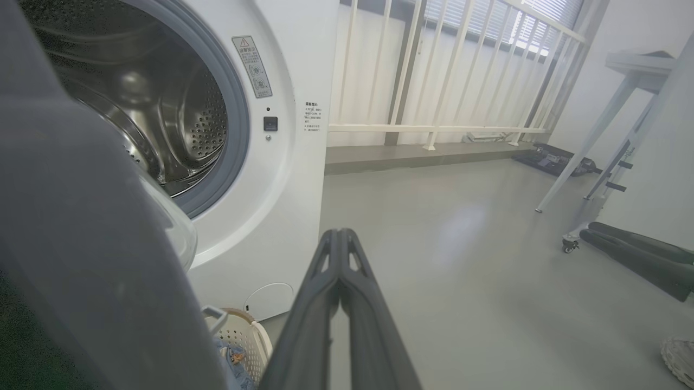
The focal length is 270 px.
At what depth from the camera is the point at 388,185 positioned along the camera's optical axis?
1370 millimetres

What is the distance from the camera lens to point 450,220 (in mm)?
1123

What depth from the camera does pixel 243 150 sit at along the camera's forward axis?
0.408 metres

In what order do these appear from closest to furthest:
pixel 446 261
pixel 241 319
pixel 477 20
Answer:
pixel 241 319 → pixel 446 261 → pixel 477 20

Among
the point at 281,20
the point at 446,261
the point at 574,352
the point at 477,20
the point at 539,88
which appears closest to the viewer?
the point at 281,20

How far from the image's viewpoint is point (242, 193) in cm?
44.1

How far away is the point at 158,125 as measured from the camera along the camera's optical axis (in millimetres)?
592

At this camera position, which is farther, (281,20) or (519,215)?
(519,215)

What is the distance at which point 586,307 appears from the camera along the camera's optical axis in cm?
76.8

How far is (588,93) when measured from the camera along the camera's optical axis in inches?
83.79

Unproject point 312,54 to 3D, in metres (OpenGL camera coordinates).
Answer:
(-0.049, 0.193, -0.380)

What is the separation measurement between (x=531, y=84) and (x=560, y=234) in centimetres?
142.6

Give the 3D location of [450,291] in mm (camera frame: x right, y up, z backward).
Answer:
(297, -291, -765)

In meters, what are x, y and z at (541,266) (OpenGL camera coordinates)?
(0.675, -0.266, -0.917)

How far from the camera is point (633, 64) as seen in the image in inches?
36.51

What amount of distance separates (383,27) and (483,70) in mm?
787

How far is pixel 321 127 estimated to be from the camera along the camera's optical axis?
441 mm

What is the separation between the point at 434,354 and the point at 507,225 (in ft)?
2.551

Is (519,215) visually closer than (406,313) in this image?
No

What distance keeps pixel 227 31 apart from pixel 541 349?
90.3cm

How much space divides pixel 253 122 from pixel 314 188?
0.155 metres

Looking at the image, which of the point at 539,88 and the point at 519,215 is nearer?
the point at 519,215

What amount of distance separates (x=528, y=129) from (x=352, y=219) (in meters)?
1.970
